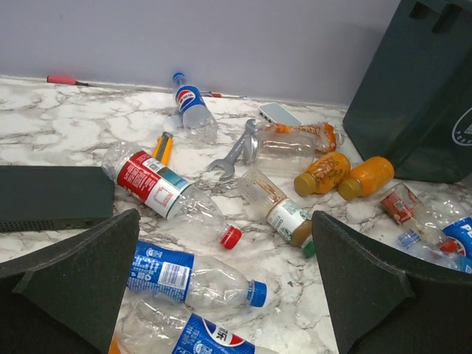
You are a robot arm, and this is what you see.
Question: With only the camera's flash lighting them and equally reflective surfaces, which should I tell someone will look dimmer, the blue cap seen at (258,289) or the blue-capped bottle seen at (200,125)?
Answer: the blue-capped bottle

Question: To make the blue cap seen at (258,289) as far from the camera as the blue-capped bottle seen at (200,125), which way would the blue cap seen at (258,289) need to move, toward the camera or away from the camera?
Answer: away from the camera

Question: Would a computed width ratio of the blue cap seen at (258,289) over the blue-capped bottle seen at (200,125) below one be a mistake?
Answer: no

